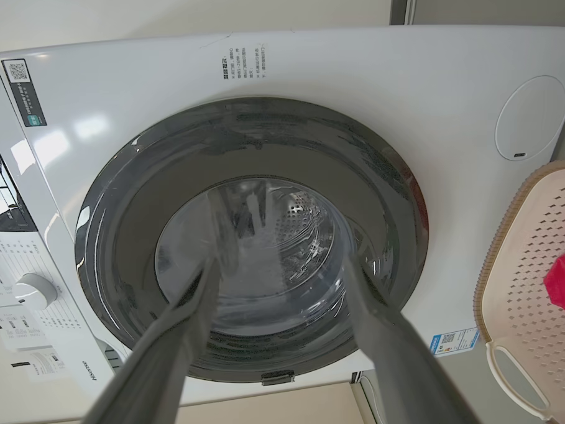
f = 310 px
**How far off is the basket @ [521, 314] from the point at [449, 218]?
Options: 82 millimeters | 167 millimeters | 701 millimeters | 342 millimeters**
167 millimeters

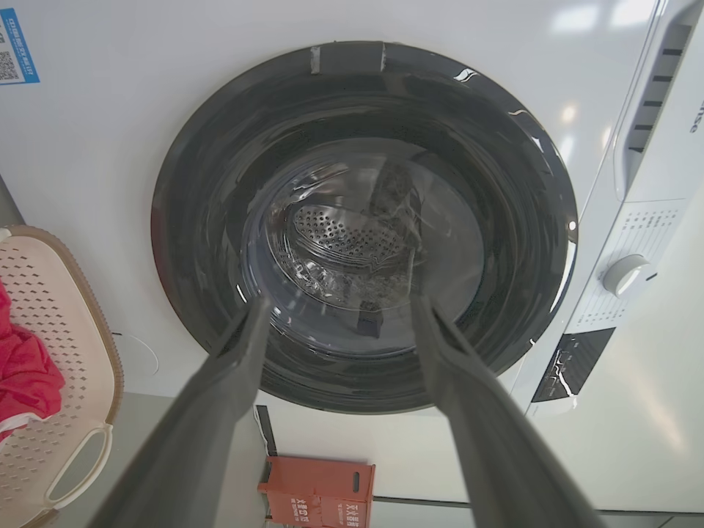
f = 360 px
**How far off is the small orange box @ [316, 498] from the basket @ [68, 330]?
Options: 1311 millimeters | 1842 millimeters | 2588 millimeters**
1311 millimeters

